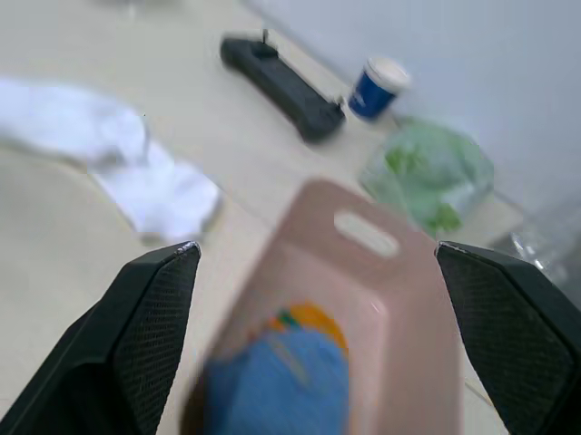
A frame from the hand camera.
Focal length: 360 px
Between the point at (409, 174) and the point at (125, 151), the one lying at greater depth is the point at (409, 174).
Looking through the camera, the point at (118, 170) is about 33.5 cm away.
The point at (257, 373) has a depth from the camera of 21.3 cm.
Measured from the camera, the point at (134, 112) is 38.1 cm away.
The image puts the point at (342, 299) at a depth of 35.8 cm.
In this image, the depth of the point at (176, 217) is roughly 33.3 cm.
The straight-line distance between the point at (134, 112) and the point at (125, 151) is 6.0 cm.
